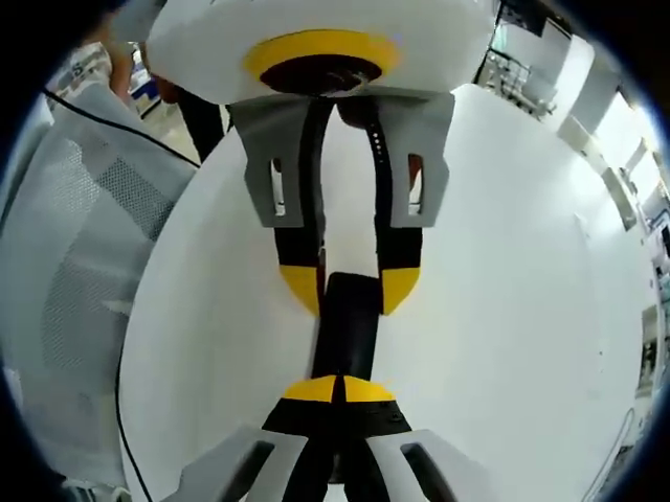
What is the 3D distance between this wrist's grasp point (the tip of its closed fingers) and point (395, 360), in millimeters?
33

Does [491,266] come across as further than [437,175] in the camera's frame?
Yes

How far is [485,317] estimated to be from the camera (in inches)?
5.87

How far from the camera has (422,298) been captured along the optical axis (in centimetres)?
15.7

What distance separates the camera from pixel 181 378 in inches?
5.19

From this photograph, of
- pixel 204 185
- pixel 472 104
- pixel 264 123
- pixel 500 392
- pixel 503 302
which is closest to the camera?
pixel 264 123

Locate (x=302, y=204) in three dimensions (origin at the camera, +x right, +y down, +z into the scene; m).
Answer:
(-0.016, -0.029, 0.096)

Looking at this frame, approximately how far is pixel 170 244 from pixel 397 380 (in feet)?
0.78

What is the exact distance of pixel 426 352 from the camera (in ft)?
0.47

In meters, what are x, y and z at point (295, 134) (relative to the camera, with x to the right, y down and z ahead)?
(-0.017, -0.054, 0.077)

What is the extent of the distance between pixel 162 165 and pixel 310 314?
0.24 metres

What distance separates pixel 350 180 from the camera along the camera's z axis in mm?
198

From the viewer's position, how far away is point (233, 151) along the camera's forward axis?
22.4 cm

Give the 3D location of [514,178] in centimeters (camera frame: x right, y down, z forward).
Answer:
(24.2, -12.3, 21.1)

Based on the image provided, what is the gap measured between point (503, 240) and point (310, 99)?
0.690 feet

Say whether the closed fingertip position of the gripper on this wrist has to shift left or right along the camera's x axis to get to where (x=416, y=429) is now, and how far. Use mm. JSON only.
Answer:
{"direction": "right", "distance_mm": 45}

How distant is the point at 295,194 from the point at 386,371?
0.12m

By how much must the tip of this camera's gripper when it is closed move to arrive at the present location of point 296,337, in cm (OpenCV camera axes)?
(-4.0, -0.7, 2.0)

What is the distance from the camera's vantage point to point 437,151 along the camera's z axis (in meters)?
0.07

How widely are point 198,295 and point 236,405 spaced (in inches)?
3.69

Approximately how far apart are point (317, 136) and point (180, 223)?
0.18m

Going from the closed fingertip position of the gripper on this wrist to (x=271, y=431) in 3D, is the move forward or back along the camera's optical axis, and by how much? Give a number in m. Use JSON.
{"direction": "back", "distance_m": 0.076}

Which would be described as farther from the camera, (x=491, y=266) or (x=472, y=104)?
(x=472, y=104)

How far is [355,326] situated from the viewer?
0.437 feet

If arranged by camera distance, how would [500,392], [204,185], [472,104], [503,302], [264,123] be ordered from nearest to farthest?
1. [264,123]
2. [500,392]
3. [503,302]
4. [204,185]
5. [472,104]

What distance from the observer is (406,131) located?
0.231 feet

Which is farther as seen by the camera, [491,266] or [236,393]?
[491,266]
